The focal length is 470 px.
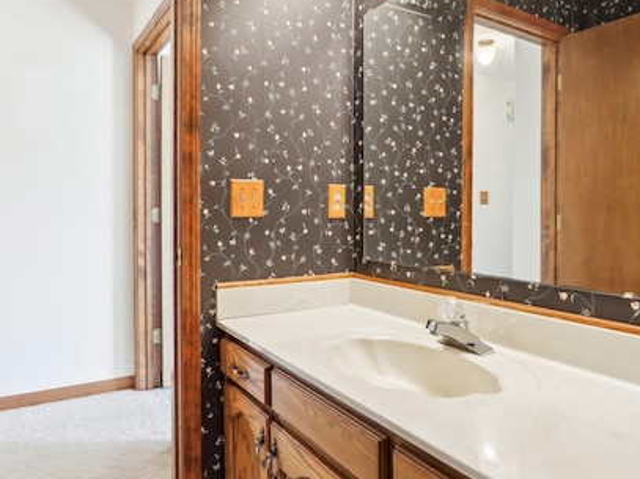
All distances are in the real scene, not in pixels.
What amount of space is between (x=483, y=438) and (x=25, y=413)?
2.65 meters

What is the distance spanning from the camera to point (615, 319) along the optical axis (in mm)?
1071

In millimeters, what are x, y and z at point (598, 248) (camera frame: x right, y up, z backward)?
(647, -19, -1126)

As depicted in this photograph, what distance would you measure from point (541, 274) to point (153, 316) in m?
2.37

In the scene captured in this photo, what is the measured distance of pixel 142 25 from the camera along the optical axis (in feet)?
8.63

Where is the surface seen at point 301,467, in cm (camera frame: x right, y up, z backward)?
(-5, -53, -113)

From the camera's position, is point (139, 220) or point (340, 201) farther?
point (139, 220)

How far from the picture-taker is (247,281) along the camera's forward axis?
5.22 ft

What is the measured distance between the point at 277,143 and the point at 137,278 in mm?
1693

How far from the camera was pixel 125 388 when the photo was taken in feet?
9.61

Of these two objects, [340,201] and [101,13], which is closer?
[340,201]

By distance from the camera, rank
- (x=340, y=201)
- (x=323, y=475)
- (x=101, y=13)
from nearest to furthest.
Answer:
(x=323, y=475), (x=340, y=201), (x=101, y=13)

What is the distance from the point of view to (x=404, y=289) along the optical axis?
1.58 m

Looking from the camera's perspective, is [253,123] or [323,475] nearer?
[323,475]

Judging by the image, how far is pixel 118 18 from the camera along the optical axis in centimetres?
274

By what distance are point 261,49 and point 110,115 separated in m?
1.61

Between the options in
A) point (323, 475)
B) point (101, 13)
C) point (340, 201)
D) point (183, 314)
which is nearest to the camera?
point (323, 475)

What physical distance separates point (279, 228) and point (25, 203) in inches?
70.0

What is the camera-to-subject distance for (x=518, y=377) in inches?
41.8

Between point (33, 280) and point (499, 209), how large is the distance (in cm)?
250

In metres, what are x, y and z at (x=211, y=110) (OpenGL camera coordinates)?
(-0.36, 0.42, -1.49)

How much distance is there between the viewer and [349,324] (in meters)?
1.52

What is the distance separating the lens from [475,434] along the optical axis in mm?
773
